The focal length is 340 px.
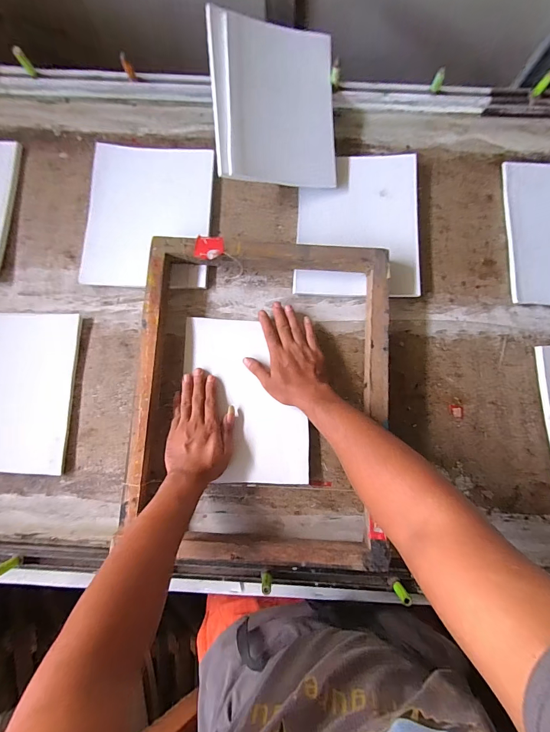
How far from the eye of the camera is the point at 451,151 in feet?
2.059

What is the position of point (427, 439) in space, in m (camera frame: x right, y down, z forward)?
(0.253, 0.123, 0.559)

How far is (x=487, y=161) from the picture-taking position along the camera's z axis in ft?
2.041

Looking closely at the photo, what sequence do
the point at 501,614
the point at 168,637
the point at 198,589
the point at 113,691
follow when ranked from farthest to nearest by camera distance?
the point at 168,637
the point at 198,589
the point at 113,691
the point at 501,614

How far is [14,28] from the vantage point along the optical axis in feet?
2.703

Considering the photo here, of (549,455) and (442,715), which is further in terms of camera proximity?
(549,455)

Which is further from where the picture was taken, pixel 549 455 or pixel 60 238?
pixel 60 238

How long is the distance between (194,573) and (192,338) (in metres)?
0.366

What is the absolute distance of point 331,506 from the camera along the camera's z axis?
0.544m

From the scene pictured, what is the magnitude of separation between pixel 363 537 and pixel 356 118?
0.744 metres

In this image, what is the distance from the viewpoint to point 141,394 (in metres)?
0.527

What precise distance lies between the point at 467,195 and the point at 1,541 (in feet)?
3.229

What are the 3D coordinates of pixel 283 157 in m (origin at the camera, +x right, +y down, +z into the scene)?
(0.015, -0.362, 0.584)

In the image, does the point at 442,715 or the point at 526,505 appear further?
the point at 526,505

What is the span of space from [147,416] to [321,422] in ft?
0.882

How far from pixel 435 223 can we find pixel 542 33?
64.0cm

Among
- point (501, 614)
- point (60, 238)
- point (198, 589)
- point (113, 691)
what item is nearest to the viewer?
point (501, 614)

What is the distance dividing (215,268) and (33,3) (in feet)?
2.797

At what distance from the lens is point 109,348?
1.921ft

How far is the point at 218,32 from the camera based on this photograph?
0.533 meters

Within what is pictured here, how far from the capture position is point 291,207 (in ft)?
2.021

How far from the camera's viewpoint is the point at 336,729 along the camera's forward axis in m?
0.283

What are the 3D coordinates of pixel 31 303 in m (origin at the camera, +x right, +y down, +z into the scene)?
(-0.426, -0.110, 0.589)
